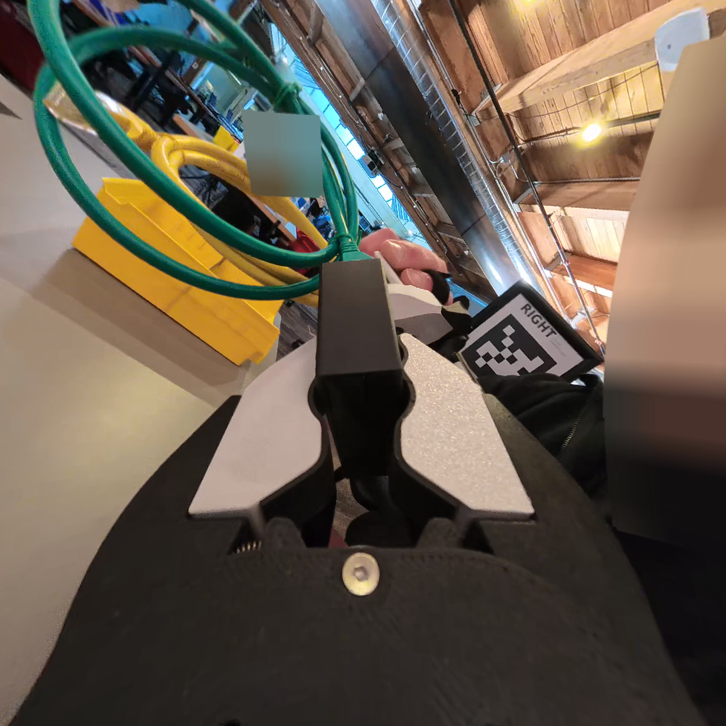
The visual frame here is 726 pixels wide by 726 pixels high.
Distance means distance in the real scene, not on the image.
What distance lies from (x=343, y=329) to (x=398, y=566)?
6.5 centimetres

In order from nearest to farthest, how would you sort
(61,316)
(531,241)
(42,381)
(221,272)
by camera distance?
(42,381) < (61,316) < (221,272) < (531,241)

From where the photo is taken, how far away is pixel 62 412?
10.14 inches

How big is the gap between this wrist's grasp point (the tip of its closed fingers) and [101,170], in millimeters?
809

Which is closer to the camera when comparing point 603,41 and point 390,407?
point 390,407

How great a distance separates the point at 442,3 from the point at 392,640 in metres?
4.79

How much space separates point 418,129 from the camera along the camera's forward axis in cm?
376.3

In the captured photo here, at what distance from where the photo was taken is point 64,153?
0.323ft

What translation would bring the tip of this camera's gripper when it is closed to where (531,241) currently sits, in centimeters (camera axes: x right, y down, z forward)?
(254.3, -182.5, 445.6)

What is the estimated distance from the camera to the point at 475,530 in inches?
2.40

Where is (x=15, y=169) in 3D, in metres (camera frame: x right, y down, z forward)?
(-0.478, -0.266, 0.419)

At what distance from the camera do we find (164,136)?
0.384 feet

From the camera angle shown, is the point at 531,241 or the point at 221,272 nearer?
the point at 221,272

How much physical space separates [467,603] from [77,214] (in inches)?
25.97

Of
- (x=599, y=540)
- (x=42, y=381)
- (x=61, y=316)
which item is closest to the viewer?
(x=599, y=540)

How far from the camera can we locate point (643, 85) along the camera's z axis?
92.96 inches

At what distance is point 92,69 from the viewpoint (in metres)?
2.91

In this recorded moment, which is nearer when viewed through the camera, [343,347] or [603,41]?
[343,347]

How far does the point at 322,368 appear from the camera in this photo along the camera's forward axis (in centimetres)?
8.9

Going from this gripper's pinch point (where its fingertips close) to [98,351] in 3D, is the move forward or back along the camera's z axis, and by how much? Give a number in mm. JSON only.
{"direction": "forward", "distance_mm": 184}

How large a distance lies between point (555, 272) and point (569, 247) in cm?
38.2

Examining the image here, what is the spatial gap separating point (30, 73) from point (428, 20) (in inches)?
140.36

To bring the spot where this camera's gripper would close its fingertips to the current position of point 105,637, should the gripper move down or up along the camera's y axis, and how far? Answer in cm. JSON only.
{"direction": "down", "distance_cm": 5.1}

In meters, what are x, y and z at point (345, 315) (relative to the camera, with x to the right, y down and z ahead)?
(-0.006, -0.016, 0.100)

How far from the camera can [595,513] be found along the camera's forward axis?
0.06 metres

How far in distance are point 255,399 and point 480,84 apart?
189.85 inches

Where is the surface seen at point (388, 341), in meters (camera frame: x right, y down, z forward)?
(0.008, -0.007, 0.093)
